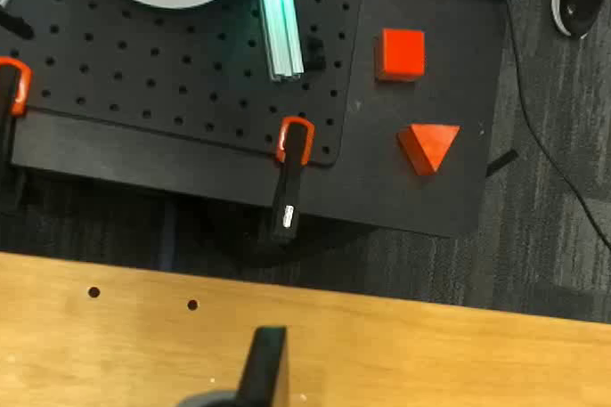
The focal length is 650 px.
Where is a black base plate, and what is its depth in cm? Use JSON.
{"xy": [154, 74], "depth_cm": 53.0}
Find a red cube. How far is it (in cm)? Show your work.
Position in the image: (401, 55)
Edges: (401, 29), (401, 82)
Size in pixels = 82 - 29 = 53 px
Actual size: about 4.4 cm
Depth = focal length * actual size / size in pixels = 650 * 4.4 / 53 = 54.0 cm
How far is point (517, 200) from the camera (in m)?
1.45
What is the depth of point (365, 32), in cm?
57.8
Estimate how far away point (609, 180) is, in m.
1.52
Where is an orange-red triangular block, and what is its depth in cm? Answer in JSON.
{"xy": [430, 144], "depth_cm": 56.7}
